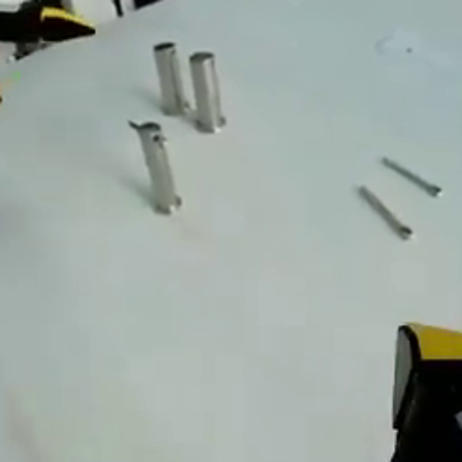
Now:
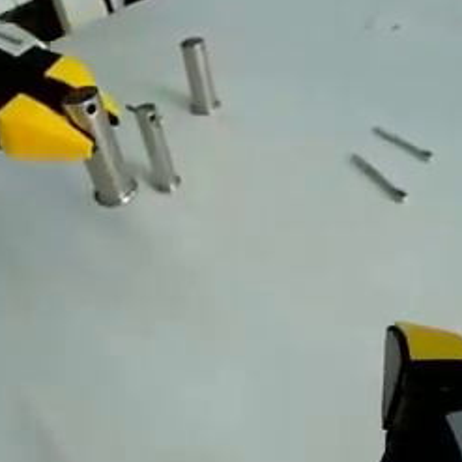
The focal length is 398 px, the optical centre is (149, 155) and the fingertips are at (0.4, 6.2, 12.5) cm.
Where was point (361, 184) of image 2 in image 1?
[366, 217]
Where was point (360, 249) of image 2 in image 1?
[362, 284]
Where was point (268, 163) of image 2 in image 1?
[272, 187]
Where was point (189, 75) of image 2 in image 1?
[196, 90]
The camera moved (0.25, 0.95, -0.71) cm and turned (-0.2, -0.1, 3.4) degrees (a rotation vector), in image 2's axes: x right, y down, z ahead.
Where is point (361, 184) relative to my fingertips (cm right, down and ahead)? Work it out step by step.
Match in image 1: (366, 217)
Lens distortion: too large to triangulate
Depth ~ 22.9 cm
Right of the camera ~ 13.5 cm
Down from the camera ~ 1.9 cm
From the fingertips = (right, down, depth) - fingertips = (13.5, 1.9, 22.9) - (0.4, 6.2, 12.5) = (13.1, -4.3, 10.4) cm
Between the fingers? no
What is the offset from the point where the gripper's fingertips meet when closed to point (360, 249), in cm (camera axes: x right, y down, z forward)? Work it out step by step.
Match in image 1: (362, 284)
Lens distortion: too large to triangulate
Depth ~ 19.2 cm
Right of the camera ~ 11.5 cm
Down from the camera ~ 5.2 cm
From the fingertips = (right, down, depth) - fingertips = (11.5, 5.2, 19.2) - (0.4, 6.2, 12.5) = (11.1, -1.0, 6.7) cm
Between the fingers? no
